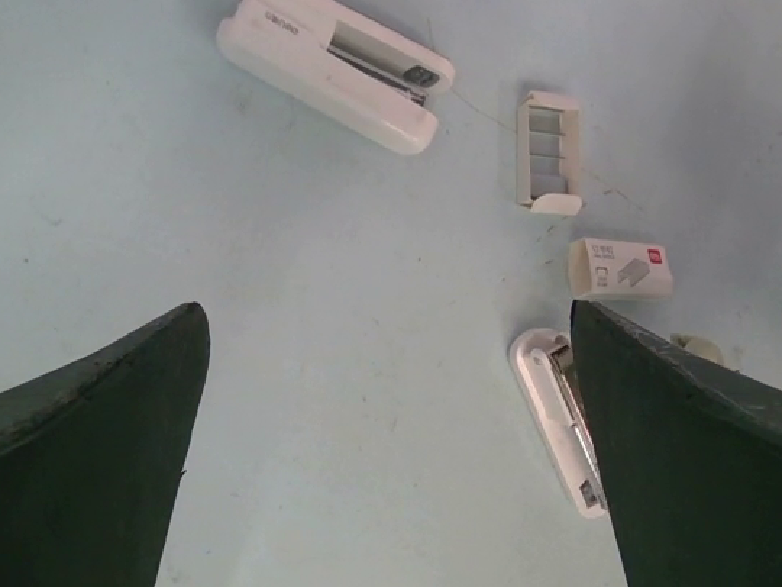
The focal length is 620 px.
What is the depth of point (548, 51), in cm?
34.6
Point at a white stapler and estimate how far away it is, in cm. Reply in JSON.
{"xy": [343, 63], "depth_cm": 26.9}
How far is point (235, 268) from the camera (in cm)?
27.4
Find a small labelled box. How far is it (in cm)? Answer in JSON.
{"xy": [616, 268], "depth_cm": 32.7}
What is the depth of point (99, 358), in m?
0.107
